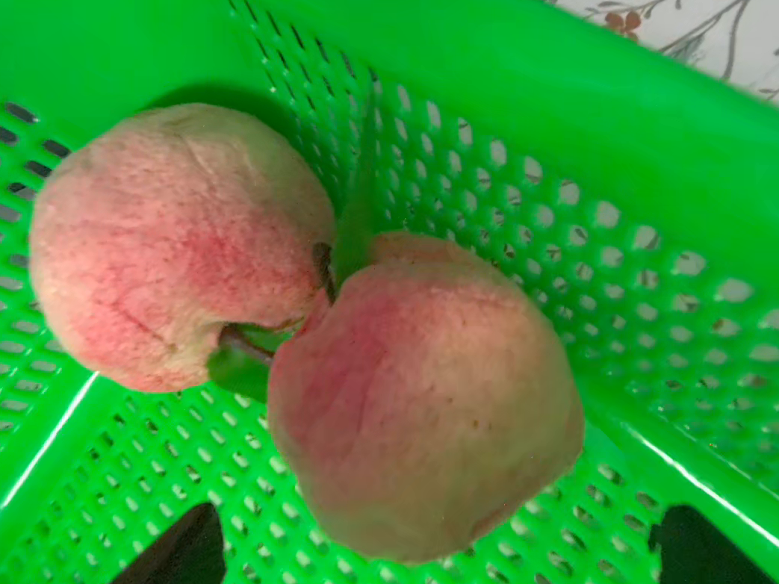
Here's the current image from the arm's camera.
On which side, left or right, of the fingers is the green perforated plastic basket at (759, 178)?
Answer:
right
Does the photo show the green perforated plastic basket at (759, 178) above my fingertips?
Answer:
yes
